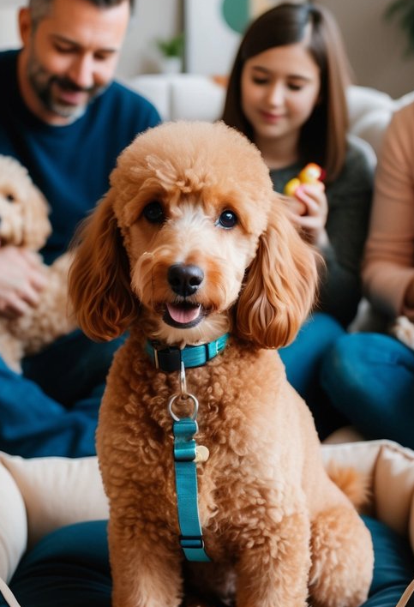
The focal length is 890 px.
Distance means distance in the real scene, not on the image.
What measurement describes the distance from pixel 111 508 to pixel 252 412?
0.26m

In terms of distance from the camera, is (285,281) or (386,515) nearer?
(285,281)

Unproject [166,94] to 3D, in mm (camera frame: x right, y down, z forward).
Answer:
(-157, -814, 3472)

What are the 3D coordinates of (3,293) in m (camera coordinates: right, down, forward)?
(-0.54, -0.03, 2.35)

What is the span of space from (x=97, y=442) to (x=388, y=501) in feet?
2.37

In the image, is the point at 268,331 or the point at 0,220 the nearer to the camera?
the point at 268,331

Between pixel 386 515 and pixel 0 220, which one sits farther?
pixel 0 220

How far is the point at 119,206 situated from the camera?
1.28m

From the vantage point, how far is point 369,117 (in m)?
2.98

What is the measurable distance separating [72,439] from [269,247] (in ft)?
3.24

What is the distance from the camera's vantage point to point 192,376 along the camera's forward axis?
4.22ft

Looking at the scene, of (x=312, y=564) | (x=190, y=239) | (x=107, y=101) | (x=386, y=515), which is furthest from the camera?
(x=107, y=101)

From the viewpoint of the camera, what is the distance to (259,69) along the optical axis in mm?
2337

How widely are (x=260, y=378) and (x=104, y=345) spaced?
1.06 m

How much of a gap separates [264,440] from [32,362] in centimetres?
133

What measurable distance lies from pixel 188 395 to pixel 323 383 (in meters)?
1.01

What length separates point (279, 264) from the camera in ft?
4.27

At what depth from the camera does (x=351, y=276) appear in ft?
8.12

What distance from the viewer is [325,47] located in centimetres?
237

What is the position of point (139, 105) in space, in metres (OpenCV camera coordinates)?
(-0.20, -0.57, 2.57)

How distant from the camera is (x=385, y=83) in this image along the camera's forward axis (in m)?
6.03

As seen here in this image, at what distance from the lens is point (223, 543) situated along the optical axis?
130 centimetres

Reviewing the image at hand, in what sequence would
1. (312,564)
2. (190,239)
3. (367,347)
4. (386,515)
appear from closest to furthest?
(190,239)
(312,564)
(386,515)
(367,347)
